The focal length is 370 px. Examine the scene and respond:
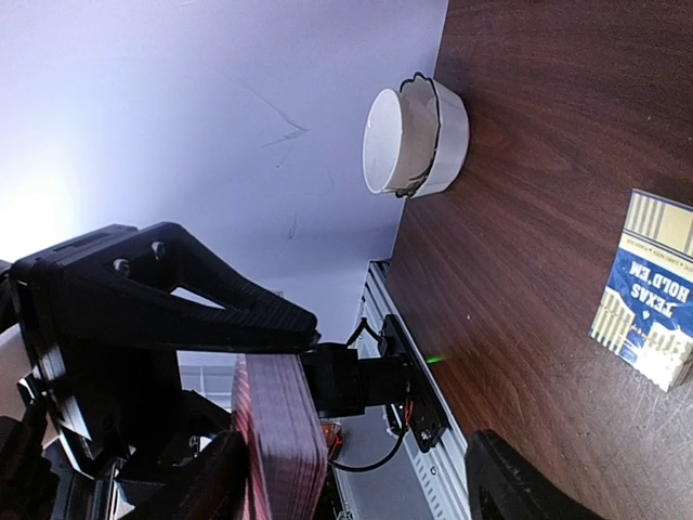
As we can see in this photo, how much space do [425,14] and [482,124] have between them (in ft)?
0.70

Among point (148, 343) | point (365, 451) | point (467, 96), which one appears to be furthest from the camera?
point (365, 451)

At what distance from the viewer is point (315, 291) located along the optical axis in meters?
0.63

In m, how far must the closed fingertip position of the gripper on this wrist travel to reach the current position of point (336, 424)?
0.75

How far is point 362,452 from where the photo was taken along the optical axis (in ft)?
2.06

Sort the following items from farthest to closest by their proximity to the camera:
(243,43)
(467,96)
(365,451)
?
(365,451), (243,43), (467,96)

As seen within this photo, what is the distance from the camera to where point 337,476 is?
0.78 metres

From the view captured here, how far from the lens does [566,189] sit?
0.23 m

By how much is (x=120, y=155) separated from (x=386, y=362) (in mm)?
454

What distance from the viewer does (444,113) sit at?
325mm

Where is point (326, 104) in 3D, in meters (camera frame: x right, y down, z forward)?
(-0.034, -0.204, 0.463)

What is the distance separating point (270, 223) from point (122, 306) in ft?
1.52

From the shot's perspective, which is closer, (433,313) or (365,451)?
(433,313)

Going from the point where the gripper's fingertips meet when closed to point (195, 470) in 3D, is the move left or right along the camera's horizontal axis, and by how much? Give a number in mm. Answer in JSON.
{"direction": "left", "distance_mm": 37}

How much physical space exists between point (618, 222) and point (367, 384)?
1.073 feet

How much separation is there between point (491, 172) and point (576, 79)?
0.12 m

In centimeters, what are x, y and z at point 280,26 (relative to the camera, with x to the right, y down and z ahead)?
(-8.9, -28.9, 39.3)

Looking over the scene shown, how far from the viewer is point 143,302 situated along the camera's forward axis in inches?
3.51

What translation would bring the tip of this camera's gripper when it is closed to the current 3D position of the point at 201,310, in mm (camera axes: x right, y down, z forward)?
(-43, -40, 4)

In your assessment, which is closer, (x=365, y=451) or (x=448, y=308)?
(x=448, y=308)

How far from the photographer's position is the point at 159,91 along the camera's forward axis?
40.1 centimetres

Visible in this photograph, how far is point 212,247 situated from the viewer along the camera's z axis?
0.54 meters

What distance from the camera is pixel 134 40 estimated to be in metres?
0.35

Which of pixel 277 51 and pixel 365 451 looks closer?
pixel 277 51

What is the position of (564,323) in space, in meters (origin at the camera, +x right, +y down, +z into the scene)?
(0.152, 0.047, 0.229)

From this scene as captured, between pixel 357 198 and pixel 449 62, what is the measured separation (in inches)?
9.67

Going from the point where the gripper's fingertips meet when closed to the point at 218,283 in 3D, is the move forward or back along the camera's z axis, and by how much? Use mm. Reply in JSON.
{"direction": "forward", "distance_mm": 31}
